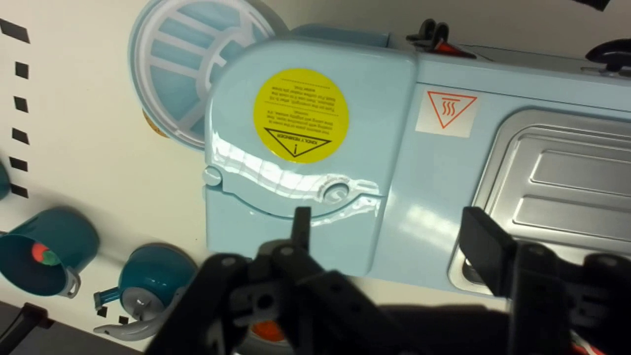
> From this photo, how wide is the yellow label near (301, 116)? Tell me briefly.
The yellow label near (301, 116): about 0.07 m.
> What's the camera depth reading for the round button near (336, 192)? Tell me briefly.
0.26 m.
